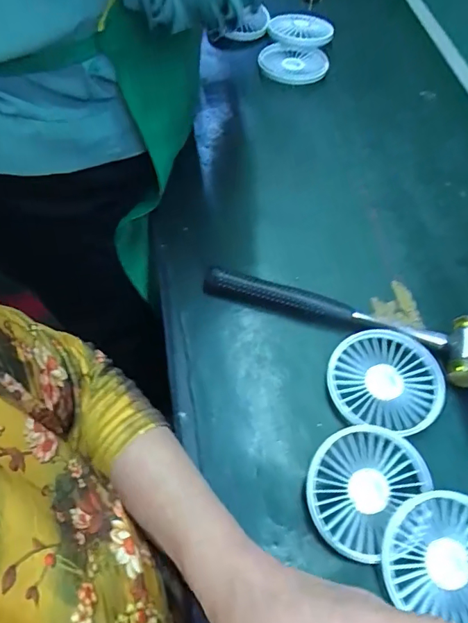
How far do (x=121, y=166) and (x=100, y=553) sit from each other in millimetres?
342

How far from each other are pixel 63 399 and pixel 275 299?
0.664 feet

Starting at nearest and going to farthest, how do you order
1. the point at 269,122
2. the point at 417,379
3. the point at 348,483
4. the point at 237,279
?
the point at 348,483, the point at 417,379, the point at 237,279, the point at 269,122

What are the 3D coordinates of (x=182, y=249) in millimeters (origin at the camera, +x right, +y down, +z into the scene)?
(-52, -62, 466)

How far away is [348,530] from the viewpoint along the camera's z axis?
32.1 cm

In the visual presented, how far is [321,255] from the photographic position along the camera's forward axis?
46.3cm

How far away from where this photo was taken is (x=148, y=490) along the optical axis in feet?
0.889

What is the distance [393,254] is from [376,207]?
2.48 inches

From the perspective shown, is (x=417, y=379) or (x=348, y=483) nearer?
(x=348, y=483)

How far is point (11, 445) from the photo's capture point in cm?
21.1

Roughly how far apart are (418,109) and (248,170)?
0.753 feet

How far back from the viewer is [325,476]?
331 millimetres

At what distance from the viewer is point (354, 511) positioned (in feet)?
1.071

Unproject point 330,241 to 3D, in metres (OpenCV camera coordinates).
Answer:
(0.098, -0.071, 0.472)

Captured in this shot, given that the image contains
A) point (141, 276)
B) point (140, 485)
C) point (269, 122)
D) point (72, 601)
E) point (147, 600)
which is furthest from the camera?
point (269, 122)

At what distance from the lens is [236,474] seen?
0.346 meters

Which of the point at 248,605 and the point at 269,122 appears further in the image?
the point at 269,122

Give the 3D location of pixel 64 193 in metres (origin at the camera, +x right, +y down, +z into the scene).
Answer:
(-0.154, -0.108, 0.426)

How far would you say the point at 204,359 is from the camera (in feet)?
1.302

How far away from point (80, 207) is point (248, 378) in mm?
234

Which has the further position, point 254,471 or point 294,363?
point 294,363

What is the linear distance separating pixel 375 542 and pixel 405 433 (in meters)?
0.081

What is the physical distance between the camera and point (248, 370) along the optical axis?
0.392 m
